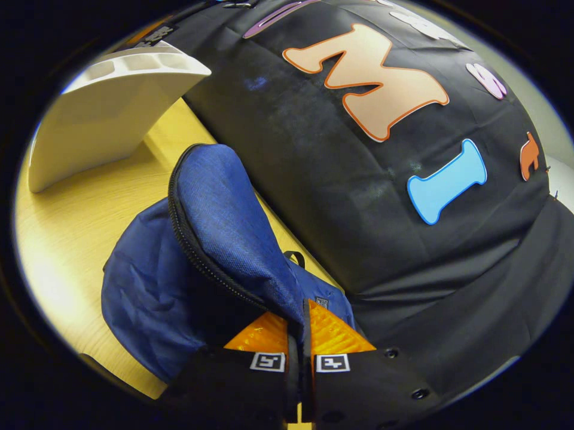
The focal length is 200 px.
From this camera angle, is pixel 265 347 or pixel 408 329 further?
pixel 408 329

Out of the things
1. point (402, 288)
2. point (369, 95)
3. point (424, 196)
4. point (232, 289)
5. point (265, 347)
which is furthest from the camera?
point (402, 288)

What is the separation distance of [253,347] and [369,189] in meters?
0.470

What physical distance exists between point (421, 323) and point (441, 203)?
484mm

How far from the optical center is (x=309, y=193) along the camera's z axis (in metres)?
0.518

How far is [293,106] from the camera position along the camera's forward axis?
0.420m

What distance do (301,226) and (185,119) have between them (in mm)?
524

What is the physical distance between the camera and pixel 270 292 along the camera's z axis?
9.6cm

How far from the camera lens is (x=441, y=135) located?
0.340 metres

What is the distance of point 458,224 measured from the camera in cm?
41.1

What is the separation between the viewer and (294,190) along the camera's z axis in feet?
1.745

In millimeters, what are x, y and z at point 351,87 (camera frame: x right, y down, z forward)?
(146, -351, 349)

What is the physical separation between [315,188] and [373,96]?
0.318 metres

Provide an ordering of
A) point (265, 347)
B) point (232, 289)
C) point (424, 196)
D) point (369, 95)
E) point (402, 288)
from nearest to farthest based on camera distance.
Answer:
point (265, 347) < point (232, 289) < point (369, 95) < point (424, 196) < point (402, 288)

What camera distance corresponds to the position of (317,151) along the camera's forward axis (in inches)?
18.09

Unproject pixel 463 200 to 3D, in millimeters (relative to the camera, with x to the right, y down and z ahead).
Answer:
(507, -52, 386)

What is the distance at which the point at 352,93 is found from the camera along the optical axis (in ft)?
1.171

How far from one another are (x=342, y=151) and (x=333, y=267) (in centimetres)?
40.9

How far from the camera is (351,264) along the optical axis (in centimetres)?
57.1

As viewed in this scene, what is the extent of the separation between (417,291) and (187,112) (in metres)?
1.025

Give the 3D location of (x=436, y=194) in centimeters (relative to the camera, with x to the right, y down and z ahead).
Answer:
(39.9, -6.7, 40.5)

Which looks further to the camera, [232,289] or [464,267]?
[464,267]

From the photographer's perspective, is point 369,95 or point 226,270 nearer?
point 226,270
